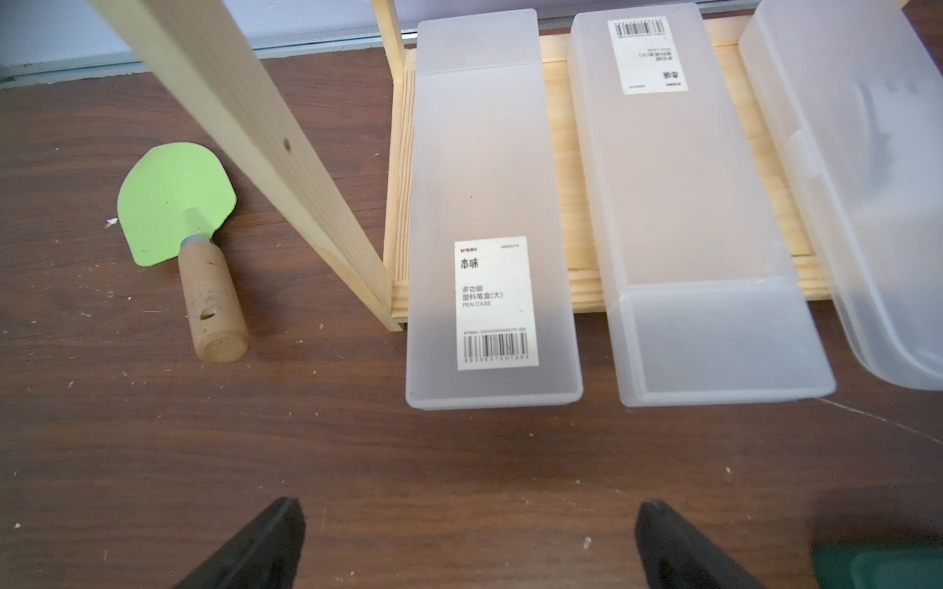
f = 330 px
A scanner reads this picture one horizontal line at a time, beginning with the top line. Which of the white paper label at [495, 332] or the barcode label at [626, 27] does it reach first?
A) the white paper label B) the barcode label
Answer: B
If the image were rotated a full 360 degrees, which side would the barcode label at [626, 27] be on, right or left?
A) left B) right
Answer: B
